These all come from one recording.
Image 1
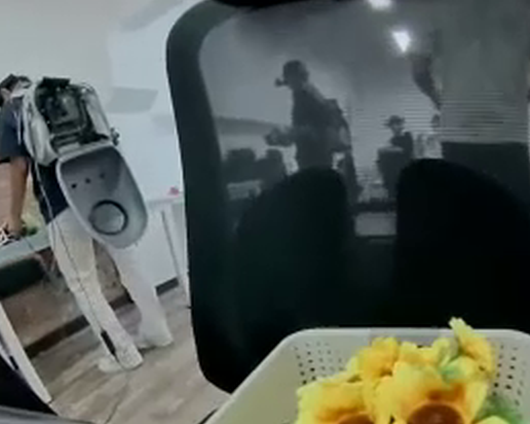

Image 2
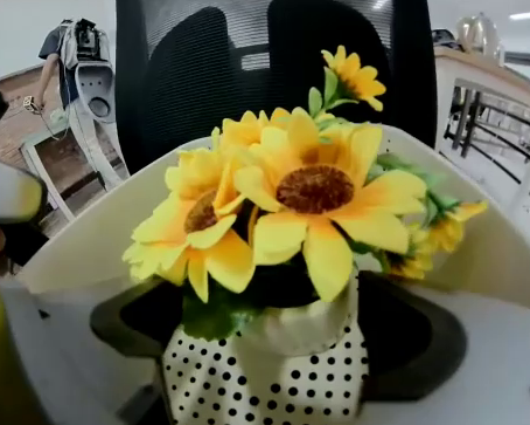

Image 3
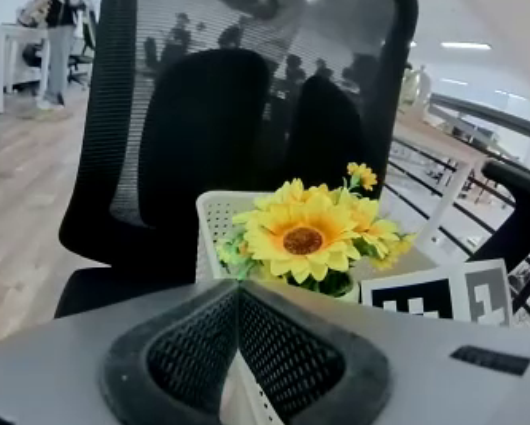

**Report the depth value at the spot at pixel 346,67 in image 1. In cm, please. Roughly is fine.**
about 35cm

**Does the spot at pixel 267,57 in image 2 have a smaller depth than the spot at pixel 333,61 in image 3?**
yes

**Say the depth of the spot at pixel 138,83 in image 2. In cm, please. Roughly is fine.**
about 21cm

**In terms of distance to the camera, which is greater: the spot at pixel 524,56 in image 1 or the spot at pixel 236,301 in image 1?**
the spot at pixel 236,301 in image 1

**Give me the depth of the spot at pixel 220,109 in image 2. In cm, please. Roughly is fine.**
about 22cm

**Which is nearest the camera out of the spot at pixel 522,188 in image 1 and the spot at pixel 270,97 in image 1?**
the spot at pixel 522,188 in image 1

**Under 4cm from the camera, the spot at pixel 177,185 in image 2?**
no

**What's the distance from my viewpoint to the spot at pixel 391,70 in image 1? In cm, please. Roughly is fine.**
about 32cm

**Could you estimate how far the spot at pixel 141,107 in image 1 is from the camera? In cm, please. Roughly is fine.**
about 241cm

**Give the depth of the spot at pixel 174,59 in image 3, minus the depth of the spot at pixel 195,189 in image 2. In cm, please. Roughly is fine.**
13cm

